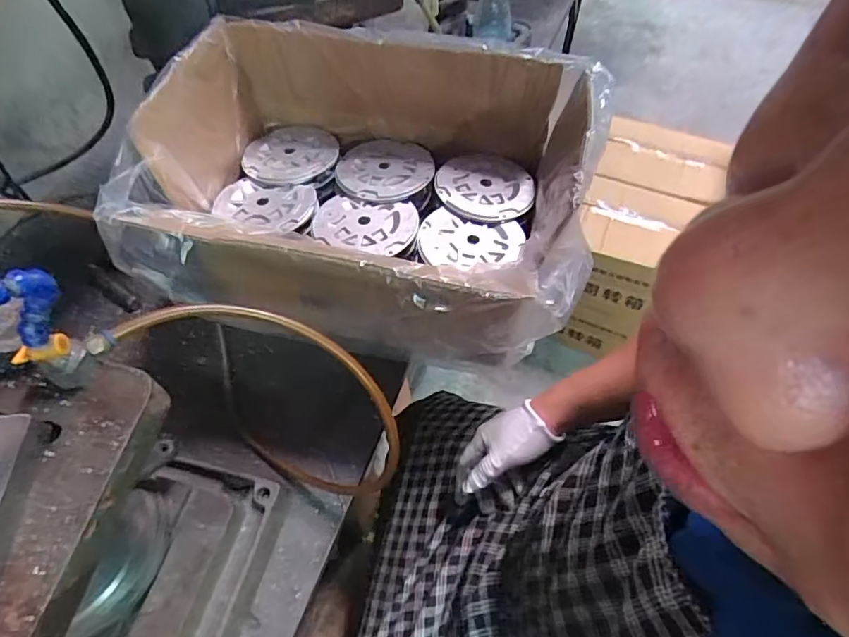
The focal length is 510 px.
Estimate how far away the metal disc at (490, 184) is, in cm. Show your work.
Edges: (434, 188), (535, 188)
True span ≈ 13.9 cm
Span in the image = 535 - 434 = 101 px
Distance from the camera = focal length * true span / span in the image = 510 * 13.9 / 101 = 70.2 cm
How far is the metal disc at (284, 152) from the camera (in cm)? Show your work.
Edges: (242, 156), (338, 156)
True span ≈ 14.1 cm
Span in the image = 338 - 242 = 96 px
Distance from the camera = focal length * true span / span in the image = 510 * 14.1 / 96 = 74.9 cm
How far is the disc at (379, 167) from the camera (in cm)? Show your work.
Edges: (335, 171), (435, 171)
True span ≈ 14.3 cm
Span in the image = 435 - 335 = 100 px
Distance from the camera = focal length * true span / span in the image = 510 * 14.3 / 100 = 72.9 cm
